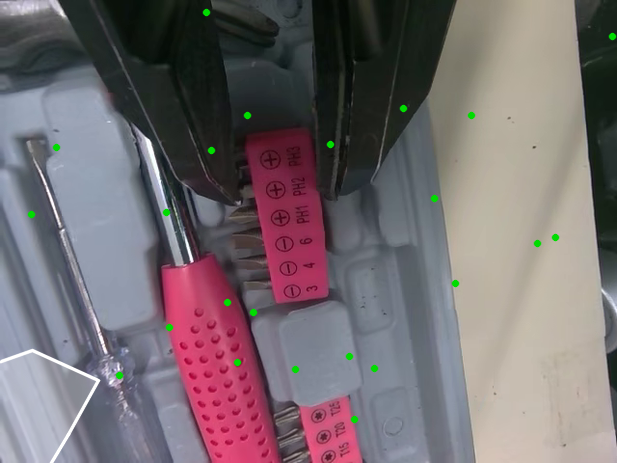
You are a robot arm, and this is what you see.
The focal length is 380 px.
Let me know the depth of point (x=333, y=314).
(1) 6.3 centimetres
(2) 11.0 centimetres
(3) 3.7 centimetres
2
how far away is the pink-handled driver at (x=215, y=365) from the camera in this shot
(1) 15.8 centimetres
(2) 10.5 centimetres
2
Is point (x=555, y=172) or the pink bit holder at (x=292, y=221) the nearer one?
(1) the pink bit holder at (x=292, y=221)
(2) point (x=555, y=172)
1
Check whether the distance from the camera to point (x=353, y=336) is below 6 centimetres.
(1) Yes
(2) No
2
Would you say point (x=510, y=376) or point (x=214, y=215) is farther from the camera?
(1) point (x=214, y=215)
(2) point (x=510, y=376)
2
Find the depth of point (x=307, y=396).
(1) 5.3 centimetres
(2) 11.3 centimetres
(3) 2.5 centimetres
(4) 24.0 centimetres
2
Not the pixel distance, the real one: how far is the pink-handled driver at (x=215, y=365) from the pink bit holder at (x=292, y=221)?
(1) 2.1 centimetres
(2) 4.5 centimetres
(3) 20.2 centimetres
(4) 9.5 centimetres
2
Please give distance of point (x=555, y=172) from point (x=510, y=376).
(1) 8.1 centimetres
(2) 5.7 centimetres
1
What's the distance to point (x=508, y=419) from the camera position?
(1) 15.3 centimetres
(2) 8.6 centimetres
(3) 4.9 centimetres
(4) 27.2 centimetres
1
